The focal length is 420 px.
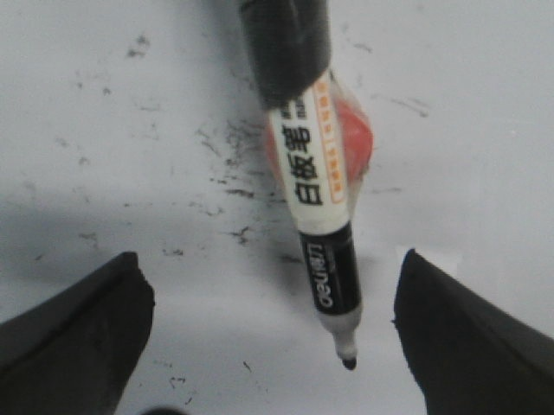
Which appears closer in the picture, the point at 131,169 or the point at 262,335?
the point at 131,169

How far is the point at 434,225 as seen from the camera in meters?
0.138

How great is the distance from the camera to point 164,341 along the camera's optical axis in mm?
167

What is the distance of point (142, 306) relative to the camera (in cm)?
10.6

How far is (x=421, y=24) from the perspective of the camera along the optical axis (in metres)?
0.109

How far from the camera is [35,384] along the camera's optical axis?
6.7cm

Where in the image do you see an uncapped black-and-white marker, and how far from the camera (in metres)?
[316, 199], 0.101 metres

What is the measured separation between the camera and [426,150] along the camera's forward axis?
12.5 cm

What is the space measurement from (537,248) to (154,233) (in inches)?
5.00

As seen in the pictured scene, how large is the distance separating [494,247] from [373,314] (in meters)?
0.048

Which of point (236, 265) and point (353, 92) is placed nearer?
point (353, 92)

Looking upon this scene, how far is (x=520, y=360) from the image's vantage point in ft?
0.220

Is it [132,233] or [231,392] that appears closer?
[132,233]

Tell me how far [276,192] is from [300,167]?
0.037 metres

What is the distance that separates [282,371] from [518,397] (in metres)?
0.121

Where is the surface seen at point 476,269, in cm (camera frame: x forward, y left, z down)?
(14.6, -6.8, 2.8)

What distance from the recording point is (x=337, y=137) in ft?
0.320

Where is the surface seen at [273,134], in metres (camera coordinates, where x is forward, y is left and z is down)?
(0.097, 0.001, -0.012)
